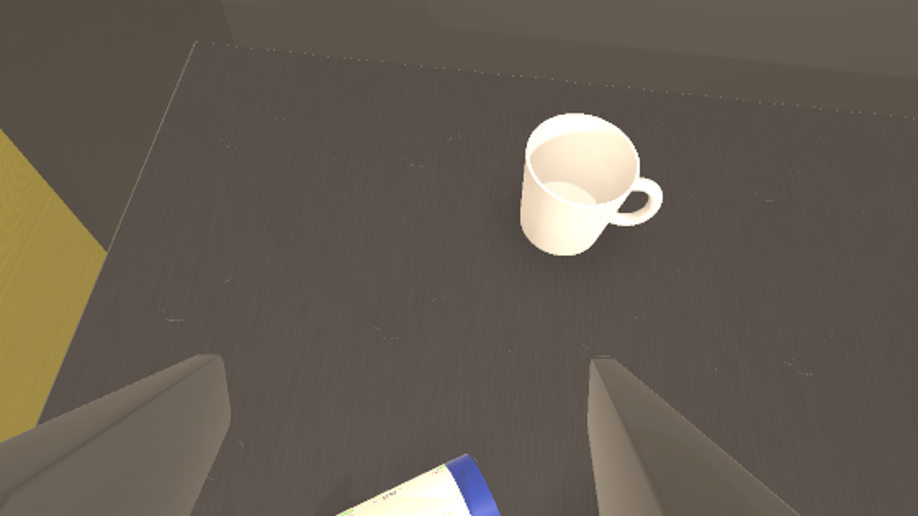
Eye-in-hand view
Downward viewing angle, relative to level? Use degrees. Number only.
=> 63
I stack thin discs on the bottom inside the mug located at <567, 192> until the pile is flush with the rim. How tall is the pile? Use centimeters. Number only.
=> 7.8
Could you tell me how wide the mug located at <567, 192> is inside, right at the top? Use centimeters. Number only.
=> 7.8
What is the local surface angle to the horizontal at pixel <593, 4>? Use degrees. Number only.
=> 90
